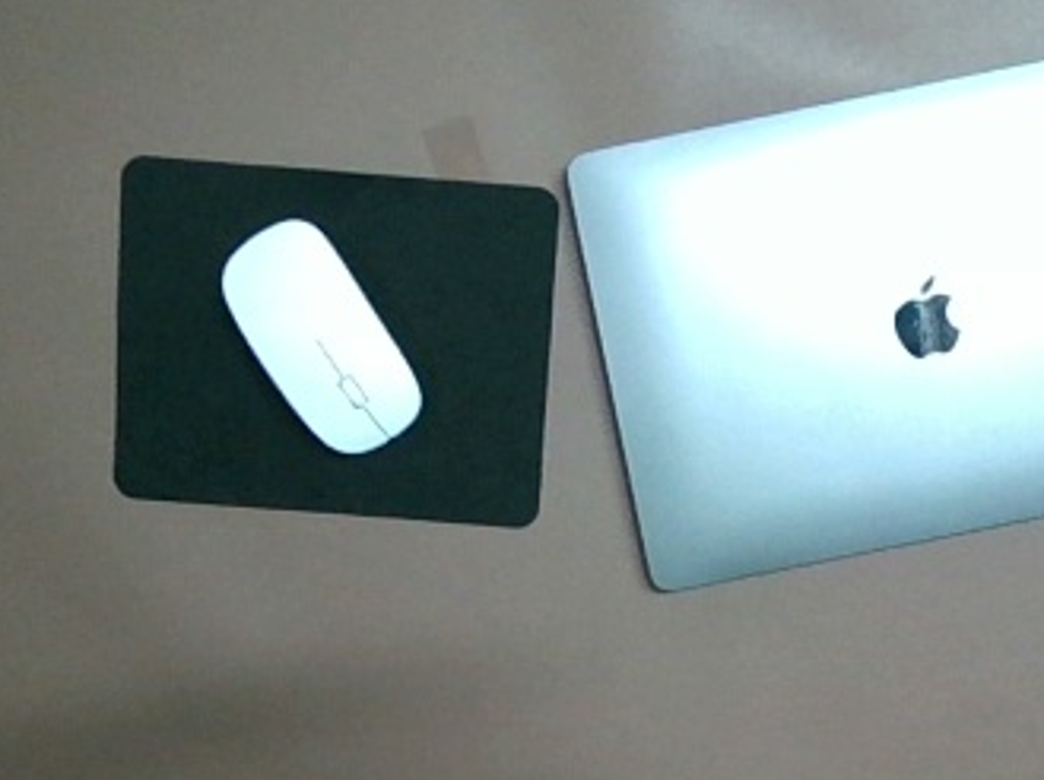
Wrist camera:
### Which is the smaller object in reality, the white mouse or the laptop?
white mouse

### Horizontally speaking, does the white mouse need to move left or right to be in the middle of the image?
right

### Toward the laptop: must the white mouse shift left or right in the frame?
right

